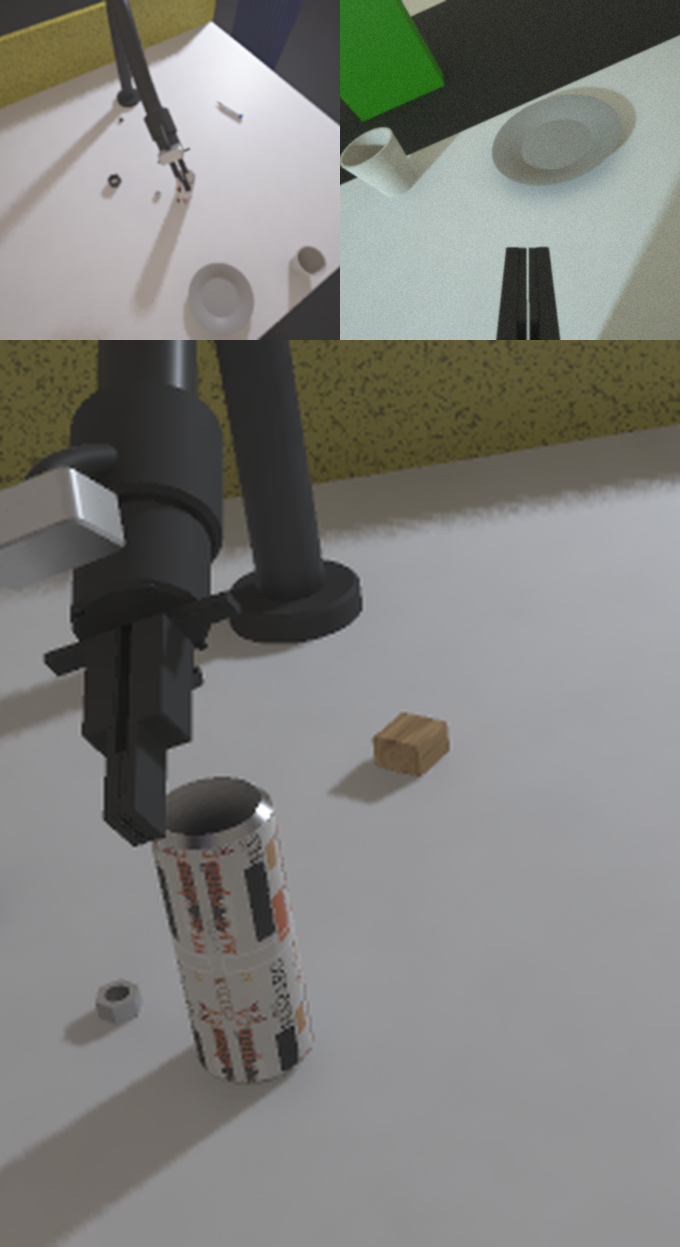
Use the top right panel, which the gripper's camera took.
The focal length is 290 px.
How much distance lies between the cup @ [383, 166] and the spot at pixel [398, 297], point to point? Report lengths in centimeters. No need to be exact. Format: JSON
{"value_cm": 16}

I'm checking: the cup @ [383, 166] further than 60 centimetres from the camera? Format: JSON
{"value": false}

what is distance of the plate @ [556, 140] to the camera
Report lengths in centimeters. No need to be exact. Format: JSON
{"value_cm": 37}

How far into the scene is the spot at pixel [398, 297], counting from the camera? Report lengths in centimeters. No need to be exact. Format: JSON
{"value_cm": 30}

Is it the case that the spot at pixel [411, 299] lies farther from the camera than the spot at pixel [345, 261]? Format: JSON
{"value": false}

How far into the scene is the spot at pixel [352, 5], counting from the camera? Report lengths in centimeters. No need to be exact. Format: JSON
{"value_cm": 168}

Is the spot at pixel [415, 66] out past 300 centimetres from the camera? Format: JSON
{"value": false}

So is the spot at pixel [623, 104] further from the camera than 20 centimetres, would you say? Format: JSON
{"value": true}

